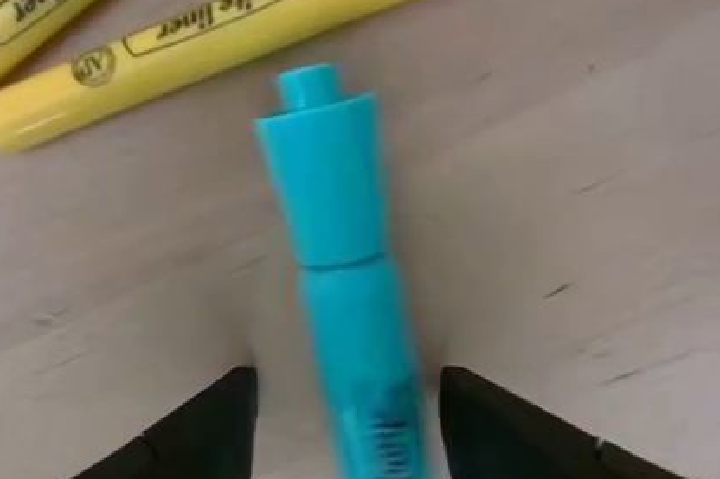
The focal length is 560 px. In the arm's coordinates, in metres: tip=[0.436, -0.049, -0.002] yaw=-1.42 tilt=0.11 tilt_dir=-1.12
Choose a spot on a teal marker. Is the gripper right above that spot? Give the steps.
Teal marker: at (347, 305)
Where the gripper would land: (330, 389)
Offset right in the image ≈ 0.000 m
Offset up in the image ≈ 0.021 m
Image right, in the arm's axes = (cos(yaw), sin(yaw)) = (cos(-1.42), sin(-1.42)) = (0.150, -0.989)
Image up, in the arm's axes = (-sin(yaw), cos(yaw)) = (0.989, 0.150)
Move = offset right × image right + offset up × image up = 0.000 × (0.150, -0.989) + 0.021 × (0.989, 0.150) = (0.021, 0.003) m
Goal = tip + move = (0.436, -0.049) + (0.021, 0.003) = (0.457, -0.046) m
Distance to move = √(0.021² + 0.003²) = 0.021 m
Lined up (within 0.02 m)? 0.021 ≥ 0.02, so no
